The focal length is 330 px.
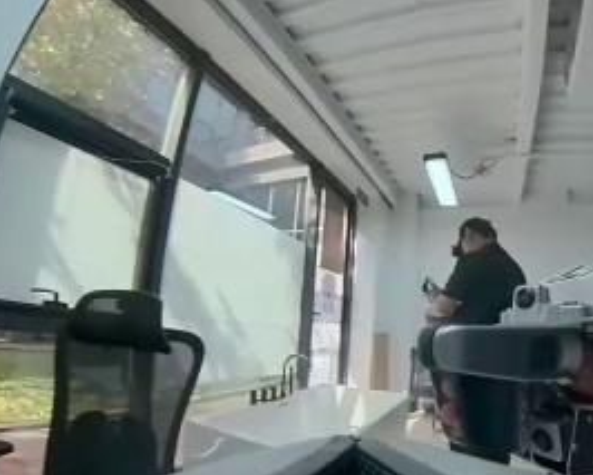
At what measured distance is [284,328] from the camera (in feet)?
9.01

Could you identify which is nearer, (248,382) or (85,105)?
(85,105)

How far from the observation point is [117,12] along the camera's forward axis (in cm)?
153.7

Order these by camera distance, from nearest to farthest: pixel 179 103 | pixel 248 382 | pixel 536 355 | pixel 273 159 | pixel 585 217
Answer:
pixel 536 355 → pixel 179 103 → pixel 248 382 → pixel 273 159 → pixel 585 217

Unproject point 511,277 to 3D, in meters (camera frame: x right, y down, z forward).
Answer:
(0.985, 0.170, 1.345)

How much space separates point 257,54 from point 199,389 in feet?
6.83

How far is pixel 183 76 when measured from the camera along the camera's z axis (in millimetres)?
1945

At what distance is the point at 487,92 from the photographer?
2.29m

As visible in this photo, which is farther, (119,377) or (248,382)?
(248,382)

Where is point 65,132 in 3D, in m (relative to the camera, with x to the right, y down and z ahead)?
(-0.995, -0.462, 1.331)

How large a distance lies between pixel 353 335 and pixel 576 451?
3615mm

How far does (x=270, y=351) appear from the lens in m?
2.57

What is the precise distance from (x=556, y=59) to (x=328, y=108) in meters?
1.71

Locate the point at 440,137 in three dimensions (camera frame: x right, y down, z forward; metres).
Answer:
(1.336, -0.983, 2.977)

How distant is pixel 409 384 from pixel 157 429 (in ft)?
10.43

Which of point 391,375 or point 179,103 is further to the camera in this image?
point 391,375

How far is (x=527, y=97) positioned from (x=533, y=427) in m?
2.58

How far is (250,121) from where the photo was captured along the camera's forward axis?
8.108 ft

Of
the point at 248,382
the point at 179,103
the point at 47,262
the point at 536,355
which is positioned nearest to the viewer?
the point at 536,355

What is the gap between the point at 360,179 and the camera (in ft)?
11.57

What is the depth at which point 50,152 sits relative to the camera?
1.31 meters

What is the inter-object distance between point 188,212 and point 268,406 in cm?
120.9

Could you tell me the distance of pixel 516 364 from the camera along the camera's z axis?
14.3 centimetres
